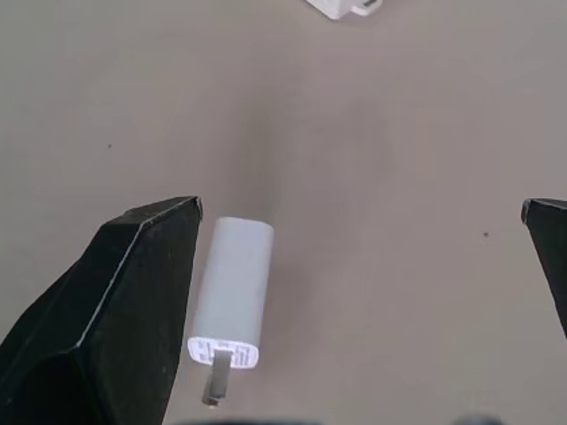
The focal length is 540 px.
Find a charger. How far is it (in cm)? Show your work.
Position in the image: (234, 292)
Endpoints: (216, 403), (240, 219)
Span in the image = √((240 − 216)² + (403 − 219)²) = 186 px
True span ≈ 6.2 cm
Distance from the camera = focal length × true span / span in the image = 540 × 6.2 / 186 = 18.0 cm
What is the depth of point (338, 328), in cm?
20.8
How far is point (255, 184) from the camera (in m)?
0.24
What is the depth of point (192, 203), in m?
0.10
